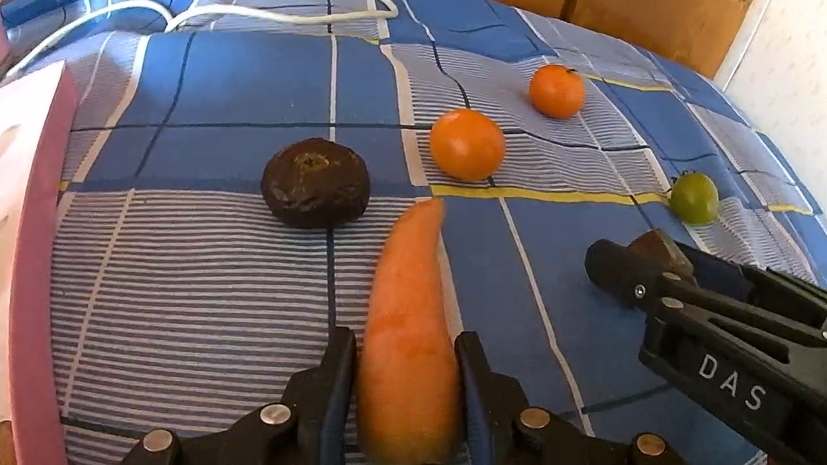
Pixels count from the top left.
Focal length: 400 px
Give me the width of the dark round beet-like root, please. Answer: around 43 millimeters
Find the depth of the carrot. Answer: around 108 millimeters
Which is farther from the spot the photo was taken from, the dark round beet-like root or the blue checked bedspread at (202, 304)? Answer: the dark round beet-like root
